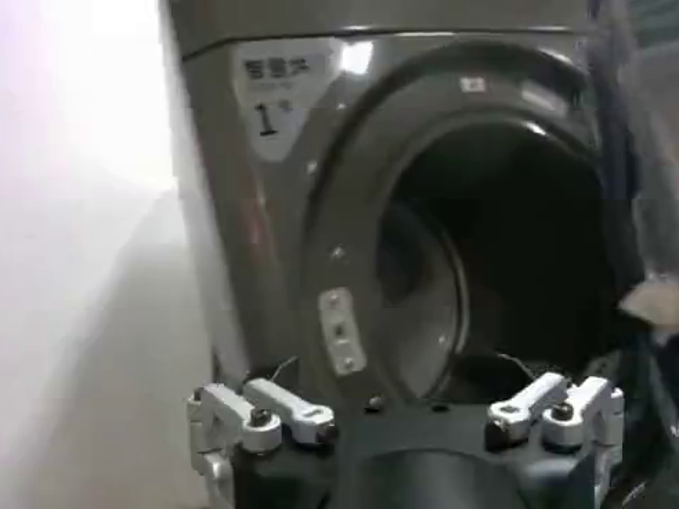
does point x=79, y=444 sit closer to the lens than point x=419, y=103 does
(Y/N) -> N
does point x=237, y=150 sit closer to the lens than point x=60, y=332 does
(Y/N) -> Y
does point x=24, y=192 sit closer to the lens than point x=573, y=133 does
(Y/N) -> N
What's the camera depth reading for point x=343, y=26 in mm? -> about 477 mm
